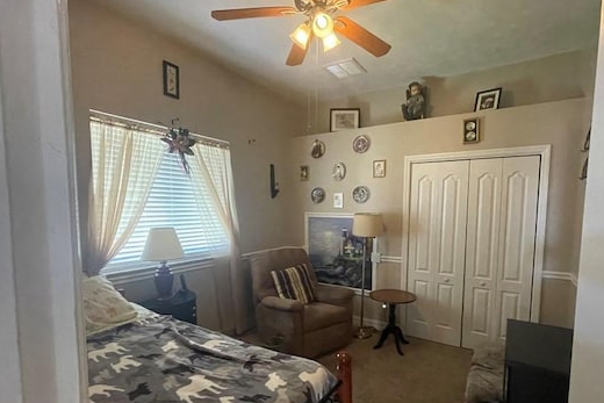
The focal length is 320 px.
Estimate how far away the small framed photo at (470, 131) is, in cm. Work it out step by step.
Opposite edges: (471, 118), (471, 143)
True size ~ 25.4 cm
Size in pixels = 143 - 118 = 25 px
Depth = focal length * true size / size in pixels = 320 * 25.4 / 25 = 325.1 cm
